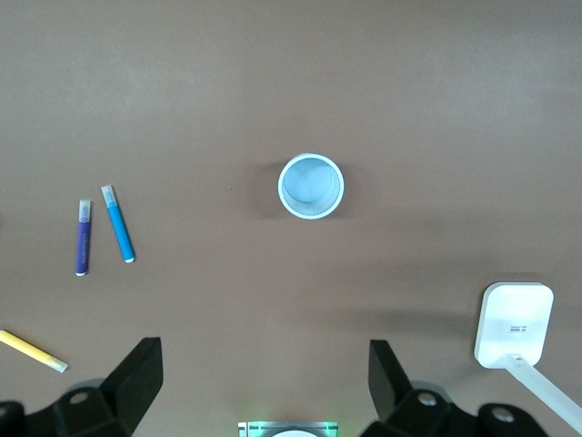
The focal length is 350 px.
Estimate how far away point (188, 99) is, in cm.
54.1
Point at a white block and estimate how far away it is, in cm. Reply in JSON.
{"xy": [514, 324], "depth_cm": 61.6}
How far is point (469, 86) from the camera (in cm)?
54.3
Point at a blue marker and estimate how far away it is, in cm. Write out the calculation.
Location: (119, 237)
Opposite edges: (106, 186), (130, 262)
Size in the image = √((130 - 106)² + (262 - 186)²) = 80 px
True size ≈ 13.1 cm
Depth = focal length × true size / size in the image = 350 × 13.1 / 80 = 57.3 cm
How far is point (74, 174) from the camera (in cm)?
56.6
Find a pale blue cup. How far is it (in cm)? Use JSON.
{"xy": [312, 187], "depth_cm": 56.0}
